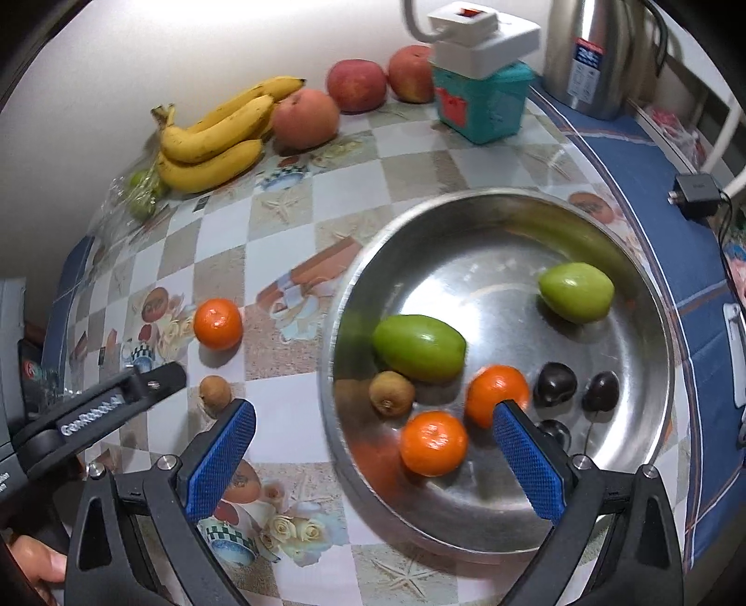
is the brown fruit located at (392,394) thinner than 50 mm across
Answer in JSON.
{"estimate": true}

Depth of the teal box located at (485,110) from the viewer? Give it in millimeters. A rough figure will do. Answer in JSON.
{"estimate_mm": 188}

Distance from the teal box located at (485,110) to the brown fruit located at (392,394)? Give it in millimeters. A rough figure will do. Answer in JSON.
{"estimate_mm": 247}

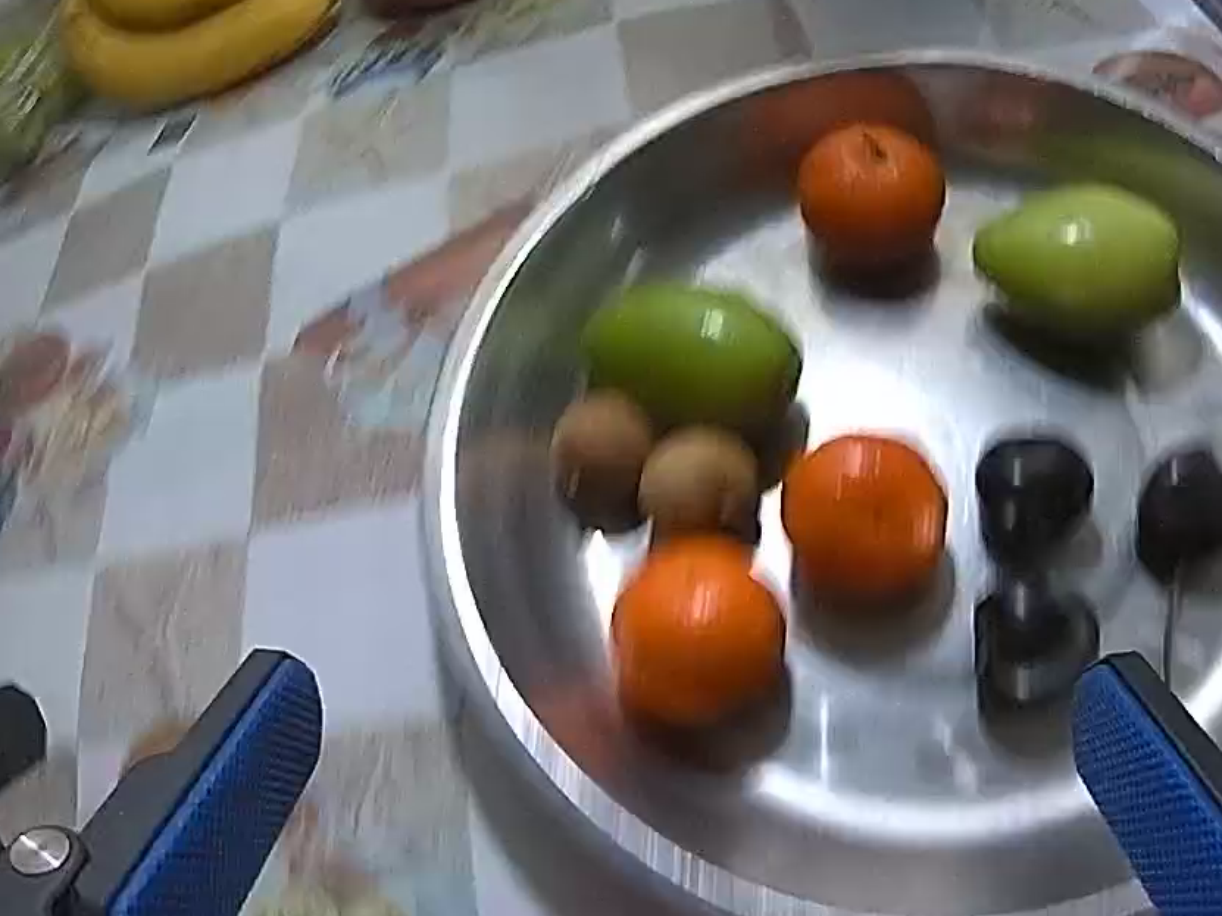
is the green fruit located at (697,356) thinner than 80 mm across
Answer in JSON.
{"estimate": true}

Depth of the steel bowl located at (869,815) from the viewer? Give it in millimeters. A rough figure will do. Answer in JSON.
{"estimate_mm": 176}

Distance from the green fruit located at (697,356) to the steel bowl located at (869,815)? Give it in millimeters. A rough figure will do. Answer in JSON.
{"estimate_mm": 109}

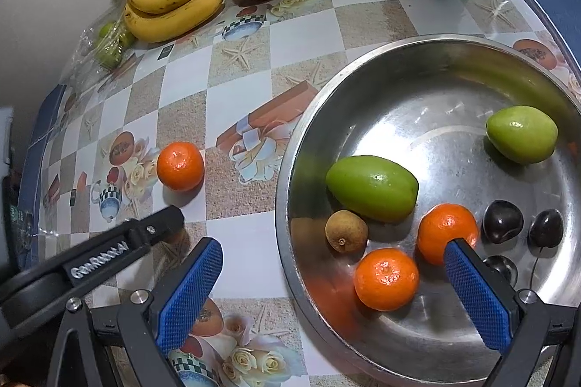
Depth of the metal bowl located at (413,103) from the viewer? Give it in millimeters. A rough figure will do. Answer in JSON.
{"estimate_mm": 189}

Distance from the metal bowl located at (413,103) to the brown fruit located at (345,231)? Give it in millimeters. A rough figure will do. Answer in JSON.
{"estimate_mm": 106}

